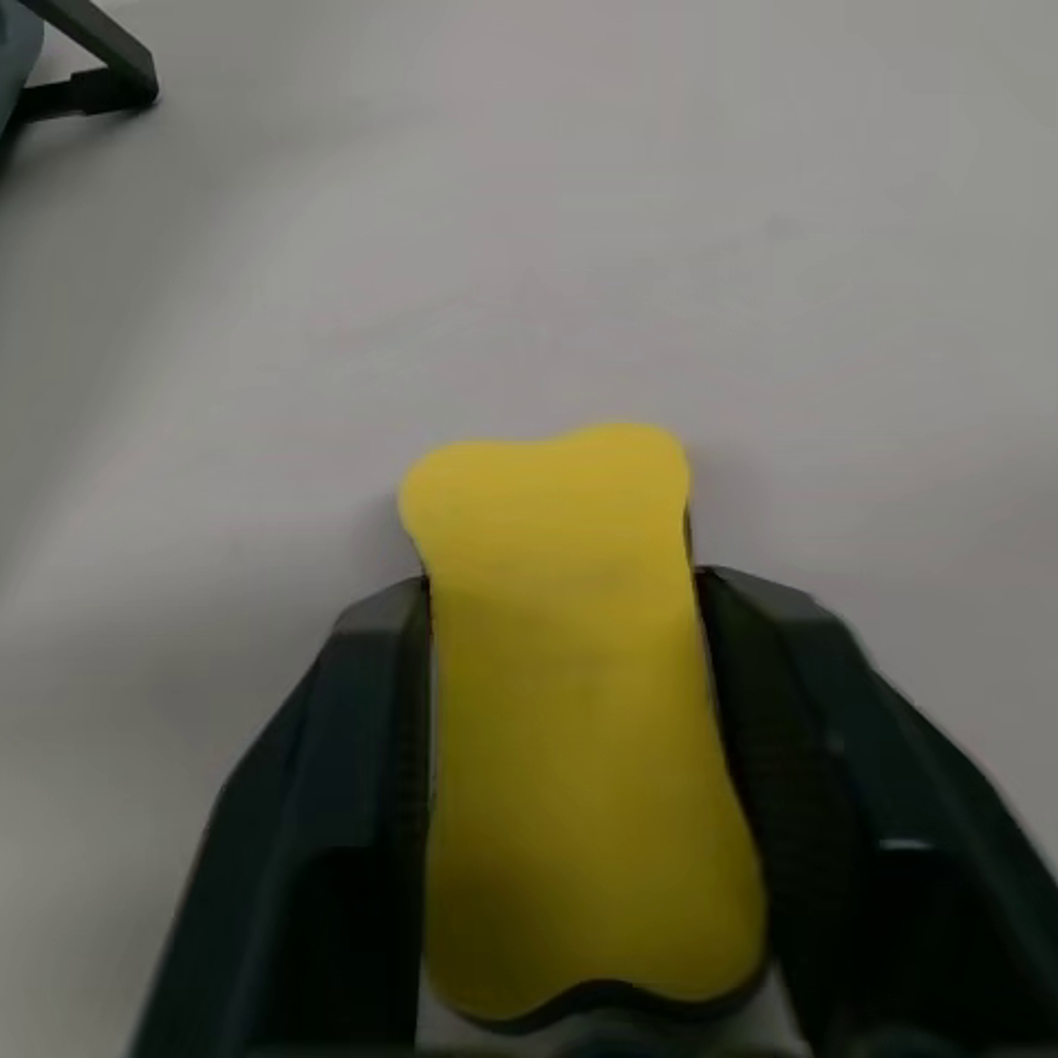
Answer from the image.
1. The yellow-topped eraser seen at (591,858): how wide, in millimetres?
About 29 mm.
2. From the image, estimate how long the yellow-topped eraser seen at (591,858) really is. Use millimetres.
It's 63 mm long.
3. What's the distance to the yellow-topped eraser seen at (591,858) from the camera position, in millimetres?
The depth is 83 mm.
